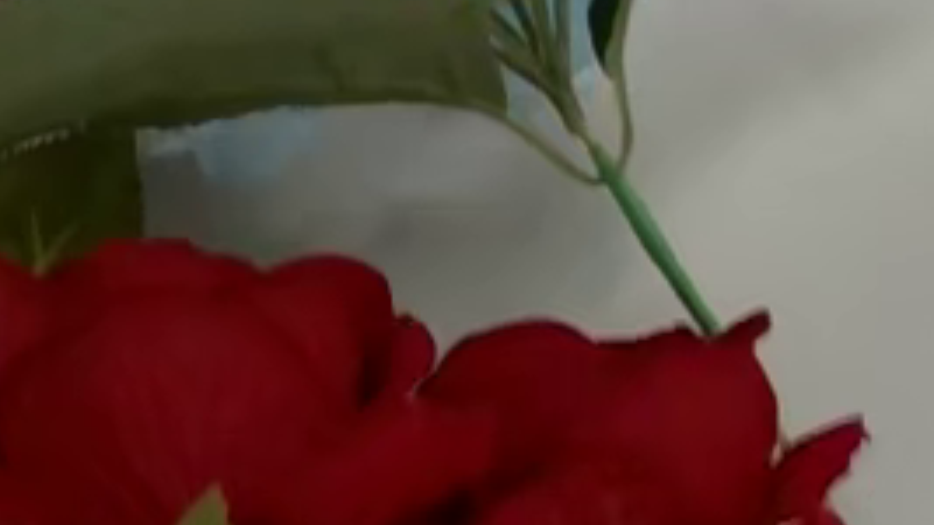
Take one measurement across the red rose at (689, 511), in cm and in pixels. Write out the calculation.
Actual size ≈ 6.4 cm
Edges: (458, 515), (826, 509)
Apparent size = √((826 - 458)² + (515 - 509)²) = 368 px
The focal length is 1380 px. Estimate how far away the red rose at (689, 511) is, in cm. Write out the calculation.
Depth = focal length × actual size / apparent size = 1380 × 6.4 / 368 = 24.0 cm
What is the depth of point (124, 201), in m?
0.26
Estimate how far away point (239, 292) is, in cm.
20.2
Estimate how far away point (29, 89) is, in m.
0.21
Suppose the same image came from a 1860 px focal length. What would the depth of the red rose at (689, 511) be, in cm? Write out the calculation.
Depth = focal length × actual size / apparent size = 1860 × 6.4 / 368 = 32.3 cm
